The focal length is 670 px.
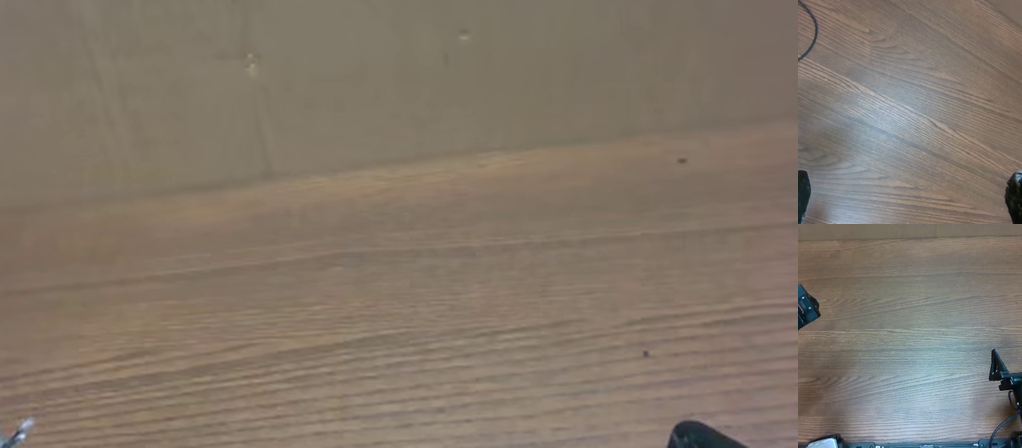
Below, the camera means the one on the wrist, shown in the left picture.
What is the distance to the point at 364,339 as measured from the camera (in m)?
0.410

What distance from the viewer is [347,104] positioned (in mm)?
615

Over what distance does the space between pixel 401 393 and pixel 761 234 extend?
26.1 centimetres

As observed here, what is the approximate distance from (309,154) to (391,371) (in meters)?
0.308

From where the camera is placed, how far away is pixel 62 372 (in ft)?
1.376

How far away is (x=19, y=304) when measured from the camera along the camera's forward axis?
1.656 feet

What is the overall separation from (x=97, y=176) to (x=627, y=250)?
50.4cm

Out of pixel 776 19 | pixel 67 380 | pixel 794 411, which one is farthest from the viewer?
pixel 776 19

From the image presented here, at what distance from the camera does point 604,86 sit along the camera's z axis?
23.59 inches

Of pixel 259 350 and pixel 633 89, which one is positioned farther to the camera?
pixel 633 89

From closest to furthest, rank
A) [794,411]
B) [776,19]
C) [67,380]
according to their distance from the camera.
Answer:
[794,411], [67,380], [776,19]

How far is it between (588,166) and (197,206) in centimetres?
35.0

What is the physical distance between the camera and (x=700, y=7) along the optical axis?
565mm

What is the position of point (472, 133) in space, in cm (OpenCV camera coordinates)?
(6.6, -8.4, 62.3)

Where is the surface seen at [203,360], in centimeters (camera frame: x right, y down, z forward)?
(-12.3, 8.6, 41.4)

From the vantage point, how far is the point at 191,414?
1.219 ft

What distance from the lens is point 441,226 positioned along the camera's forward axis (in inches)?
20.56

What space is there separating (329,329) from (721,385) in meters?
0.217

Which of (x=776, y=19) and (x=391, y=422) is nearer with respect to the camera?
(x=391, y=422)

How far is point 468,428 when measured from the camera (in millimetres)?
339

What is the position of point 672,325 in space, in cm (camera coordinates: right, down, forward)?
(15.0, 5.6, 38.7)

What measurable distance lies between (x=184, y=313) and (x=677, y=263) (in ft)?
1.076
